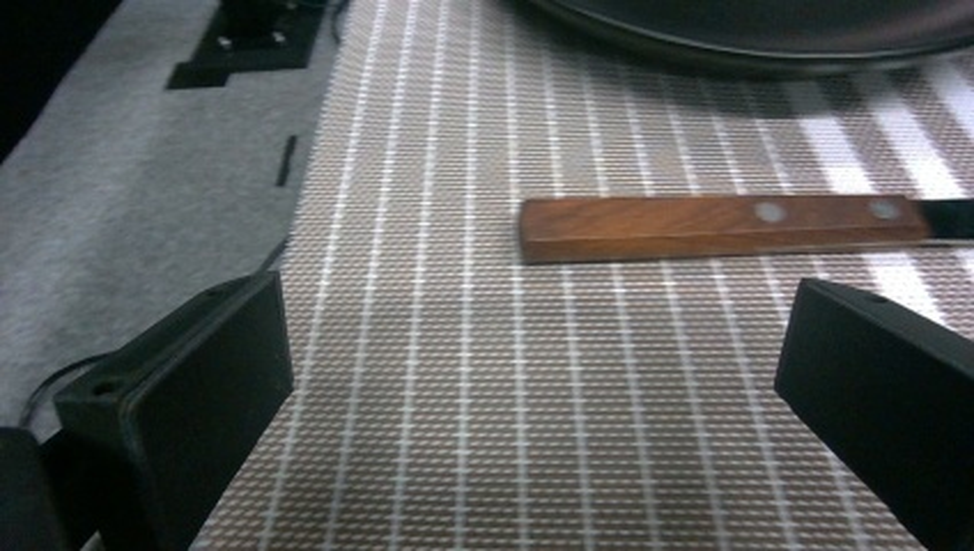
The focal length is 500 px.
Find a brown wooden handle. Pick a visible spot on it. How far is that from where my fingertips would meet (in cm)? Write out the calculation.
Where the fingertips would meet: pixel (529, 308), depth ≈ 11.4 cm
Brown wooden handle: pixel (577, 230), depth ≈ 12.8 cm
Ahead = object depth − fingertip depth = 12.8 − 11.4 = 1.4 cm
Right of the fingertips ≈ 1.4 cm
Down from the fingertips ≈ -1.9 cm
Distance = √(ahead² + right² + down²) = √(1.4² + 1.4² + (-1.9)²) = 2.7 cm
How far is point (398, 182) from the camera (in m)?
0.154
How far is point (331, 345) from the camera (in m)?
0.126
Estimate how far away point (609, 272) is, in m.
0.132
